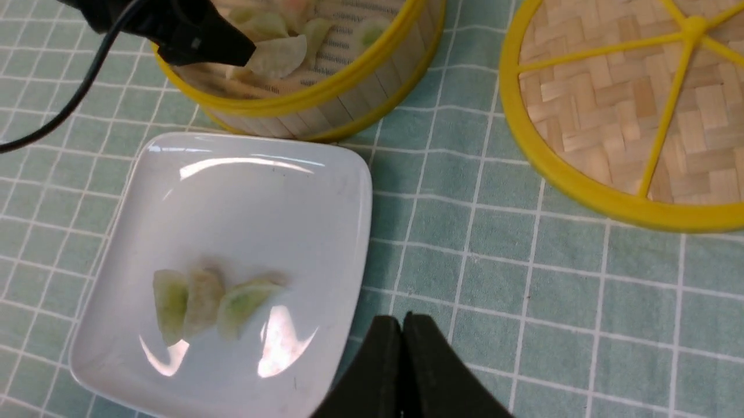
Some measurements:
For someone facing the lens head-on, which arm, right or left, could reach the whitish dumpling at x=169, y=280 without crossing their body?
right

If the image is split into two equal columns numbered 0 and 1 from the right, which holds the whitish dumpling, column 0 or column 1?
column 1

